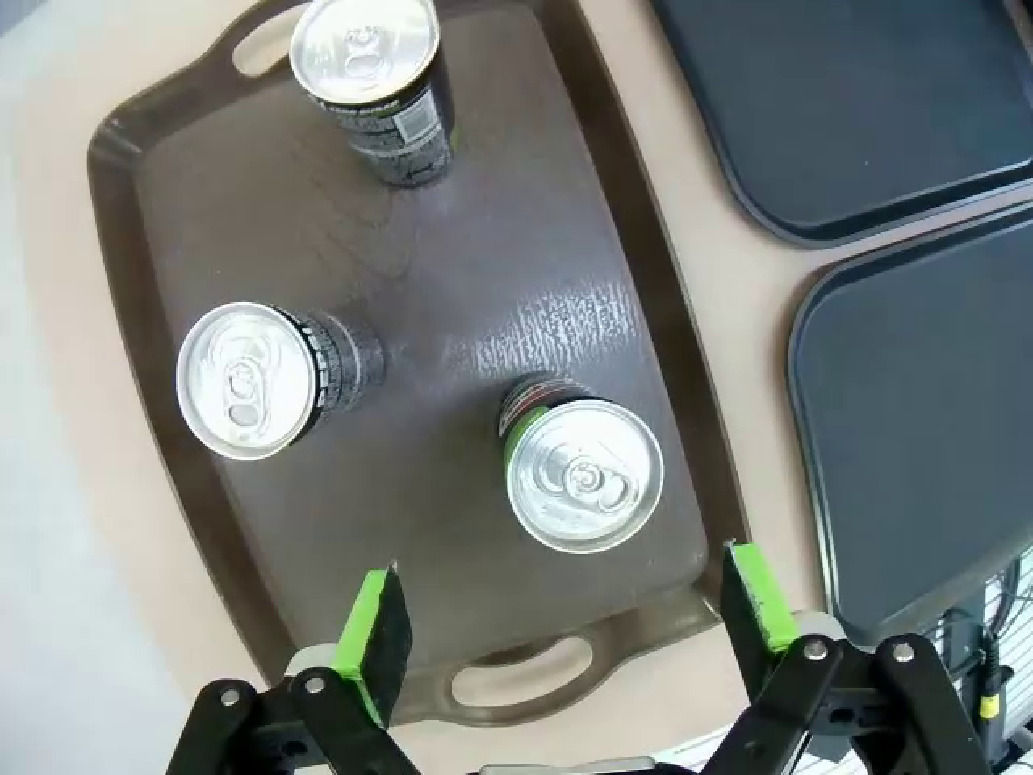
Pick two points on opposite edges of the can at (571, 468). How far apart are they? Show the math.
Real size ≈ 5.0 cm
Edge pixels: (537, 537), (605, 400)
Apparent size = √((605 - 537)² + (537 - 400)²) = 153 px
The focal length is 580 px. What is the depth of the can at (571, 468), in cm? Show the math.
Distance from the camera = focal length × real size / apparent size = 580 × 5.0 / 153 = 19.0 cm
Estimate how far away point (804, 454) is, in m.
0.315
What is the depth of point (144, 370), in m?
0.266
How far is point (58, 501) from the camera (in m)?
0.292
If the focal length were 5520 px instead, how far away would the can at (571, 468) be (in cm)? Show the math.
Distance from the camera = focal length × real size / apparent size = 5520 × 5.0 / 153 = 180.4 cm
